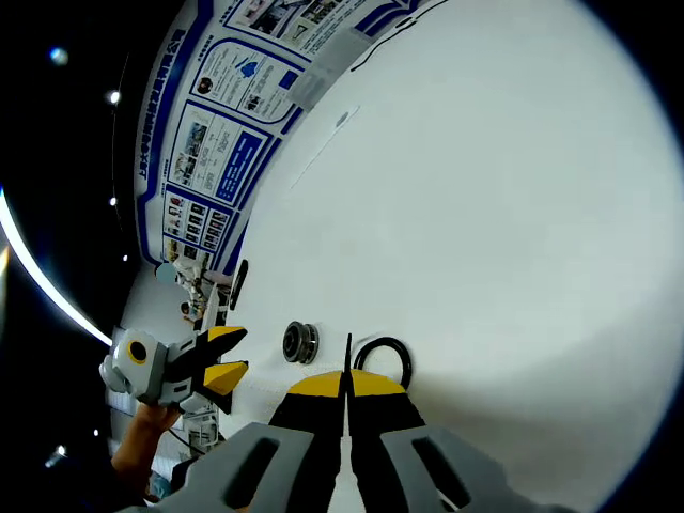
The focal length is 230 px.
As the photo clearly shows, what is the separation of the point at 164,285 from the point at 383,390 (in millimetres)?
4671

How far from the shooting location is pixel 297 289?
0.28m

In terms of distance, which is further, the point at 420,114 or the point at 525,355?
the point at 420,114

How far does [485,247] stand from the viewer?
0.10 m

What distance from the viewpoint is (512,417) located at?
6.2cm

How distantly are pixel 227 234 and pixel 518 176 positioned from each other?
3278 millimetres

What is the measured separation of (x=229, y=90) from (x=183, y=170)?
3.618ft

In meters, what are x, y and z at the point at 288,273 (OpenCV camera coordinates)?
(-0.085, 0.012, 0.324)

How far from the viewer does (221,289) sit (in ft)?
6.33

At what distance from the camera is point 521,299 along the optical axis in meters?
0.08

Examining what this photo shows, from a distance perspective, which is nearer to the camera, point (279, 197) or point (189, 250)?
point (279, 197)

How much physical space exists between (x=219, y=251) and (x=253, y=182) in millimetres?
1430

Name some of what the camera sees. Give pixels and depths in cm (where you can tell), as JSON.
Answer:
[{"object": "metal wheel", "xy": [301, 342], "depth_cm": 19.4}, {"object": "pinched ring", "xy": [347, 353]}, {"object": "flat ring", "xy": [382, 353]}]

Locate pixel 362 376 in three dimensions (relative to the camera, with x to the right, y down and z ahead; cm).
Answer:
(0.8, 5.4, 10.0)

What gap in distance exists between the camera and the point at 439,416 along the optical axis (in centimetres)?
9.1

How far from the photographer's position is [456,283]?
0.11 metres

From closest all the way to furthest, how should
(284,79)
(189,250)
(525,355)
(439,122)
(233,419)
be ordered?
(525,355) < (439,122) < (233,419) < (284,79) < (189,250)

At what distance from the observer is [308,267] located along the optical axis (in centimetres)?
27.3
